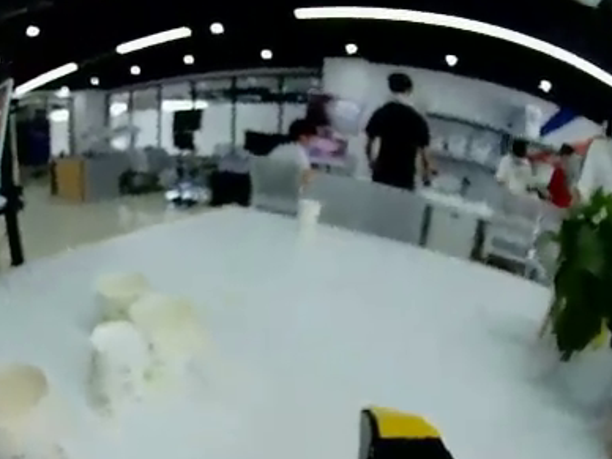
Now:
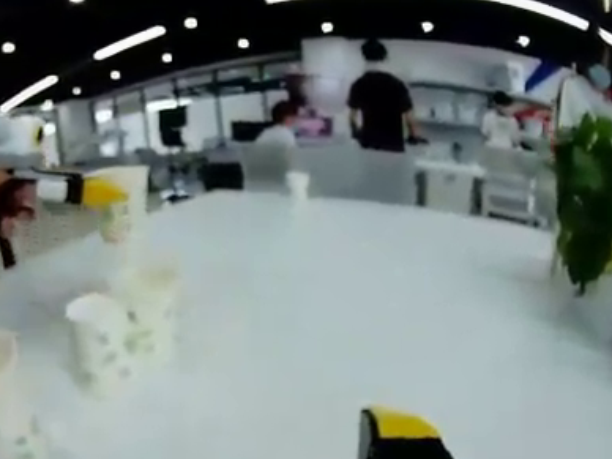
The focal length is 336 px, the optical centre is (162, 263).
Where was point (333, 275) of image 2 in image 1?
[337, 315]
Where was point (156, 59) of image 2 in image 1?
[178, 59]
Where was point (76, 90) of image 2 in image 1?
[94, 80]
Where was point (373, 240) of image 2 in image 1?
[377, 281]
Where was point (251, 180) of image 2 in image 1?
[259, 194]
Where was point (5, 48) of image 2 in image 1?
[29, 31]
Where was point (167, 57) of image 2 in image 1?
[189, 59]
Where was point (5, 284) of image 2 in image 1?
[16, 285]
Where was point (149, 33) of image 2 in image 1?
[173, 34]
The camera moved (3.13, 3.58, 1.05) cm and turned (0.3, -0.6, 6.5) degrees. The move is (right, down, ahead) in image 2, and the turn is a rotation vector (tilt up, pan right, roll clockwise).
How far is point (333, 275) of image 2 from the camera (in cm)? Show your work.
Match in image 1: (337, 315)
Lens distortion: too large to triangulate
Estimated depth ≈ 46.6 cm
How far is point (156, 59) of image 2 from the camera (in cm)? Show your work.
Match in image 1: (178, 59)
Lens distortion: too large to triangulate
Estimated depth ≈ 495.9 cm
